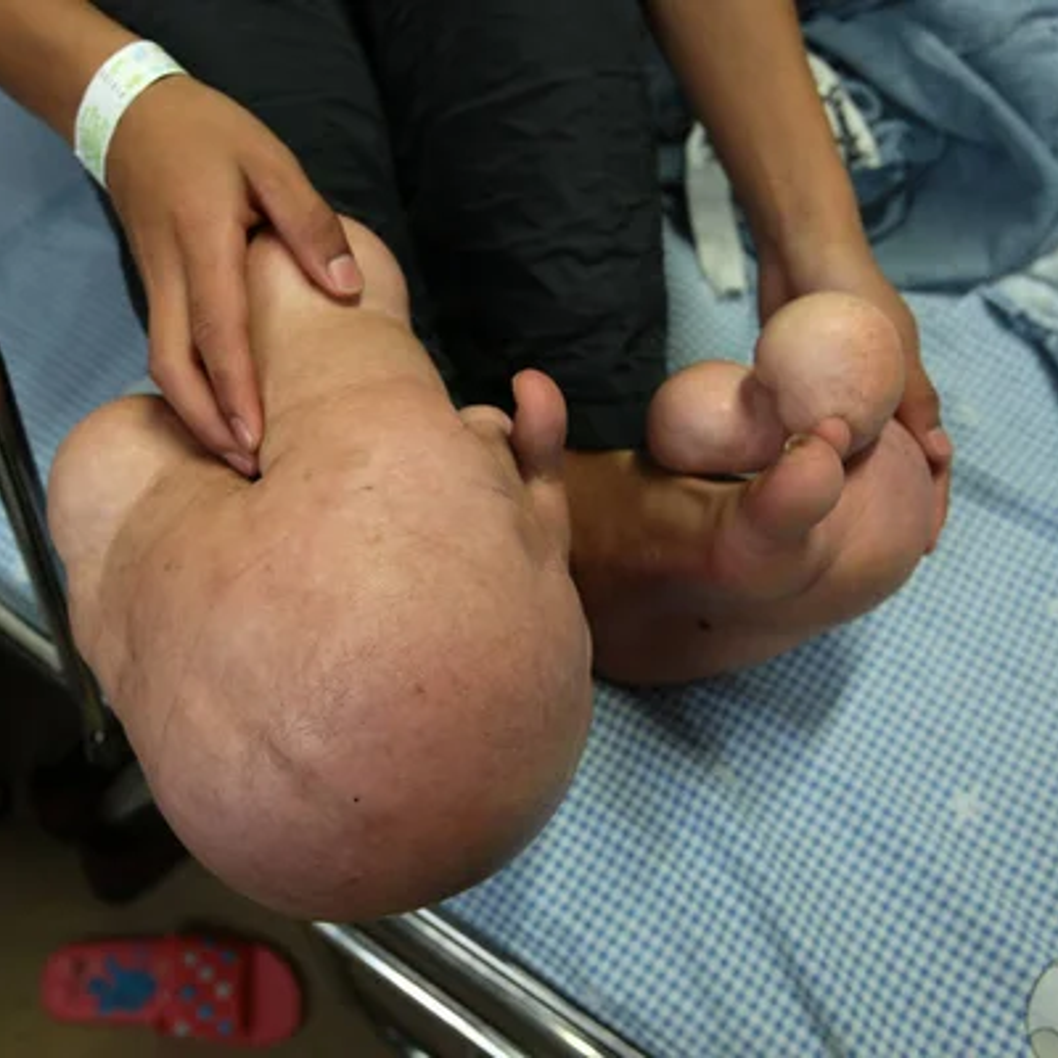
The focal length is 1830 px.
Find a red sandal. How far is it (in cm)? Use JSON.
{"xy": [178, 987], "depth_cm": 163.6}
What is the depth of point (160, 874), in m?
1.696
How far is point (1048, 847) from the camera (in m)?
1.175
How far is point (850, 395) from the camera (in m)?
1.064
